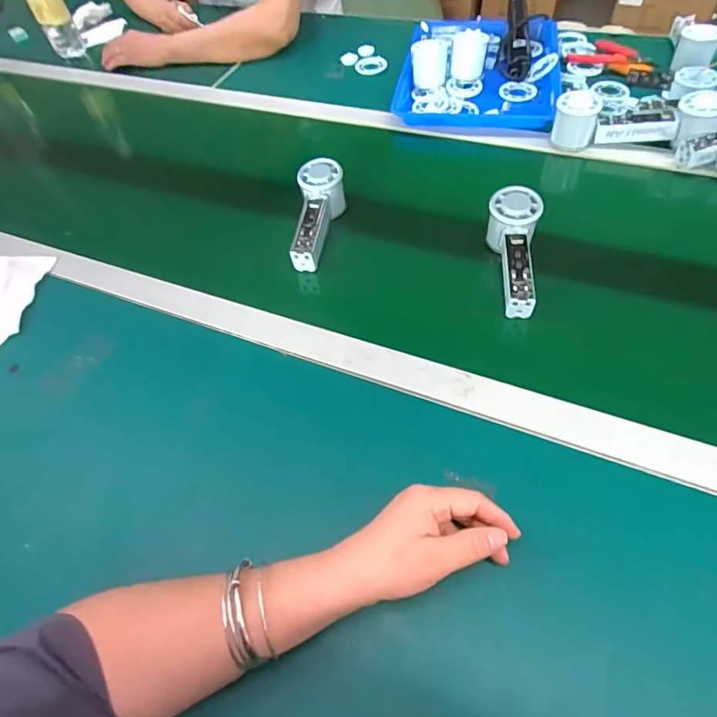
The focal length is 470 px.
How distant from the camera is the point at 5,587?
15.95 inches

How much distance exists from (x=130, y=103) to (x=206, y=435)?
1.102 meters

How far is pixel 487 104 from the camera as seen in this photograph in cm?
74.3

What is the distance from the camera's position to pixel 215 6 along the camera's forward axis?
111.4 cm

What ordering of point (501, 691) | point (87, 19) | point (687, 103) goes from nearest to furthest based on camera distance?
1. point (501, 691)
2. point (687, 103)
3. point (87, 19)

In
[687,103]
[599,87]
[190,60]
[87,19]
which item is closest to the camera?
[687,103]

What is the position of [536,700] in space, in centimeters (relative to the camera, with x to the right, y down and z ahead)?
(12.0, 23.0, 32.9)

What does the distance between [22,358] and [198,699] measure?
0.412m

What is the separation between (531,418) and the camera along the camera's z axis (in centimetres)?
43.7

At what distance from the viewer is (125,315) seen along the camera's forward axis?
54.6 cm

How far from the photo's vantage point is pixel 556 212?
28.70 inches

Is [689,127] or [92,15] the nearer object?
[689,127]

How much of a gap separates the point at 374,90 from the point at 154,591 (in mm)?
843

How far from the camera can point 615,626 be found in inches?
13.63

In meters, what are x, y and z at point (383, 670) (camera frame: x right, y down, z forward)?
(0.017, 0.217, 0.339)

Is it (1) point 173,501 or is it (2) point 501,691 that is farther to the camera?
(1) point 173,501

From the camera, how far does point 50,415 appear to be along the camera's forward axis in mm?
491

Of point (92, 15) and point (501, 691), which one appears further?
point (92, 15)

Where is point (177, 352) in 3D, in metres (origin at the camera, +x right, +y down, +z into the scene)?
(-0.201, -0.008, 0.524)

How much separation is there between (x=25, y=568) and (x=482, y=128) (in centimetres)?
77.2

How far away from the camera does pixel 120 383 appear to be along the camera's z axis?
0.511 meters

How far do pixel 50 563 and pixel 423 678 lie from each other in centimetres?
32.5

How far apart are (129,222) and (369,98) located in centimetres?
86.1
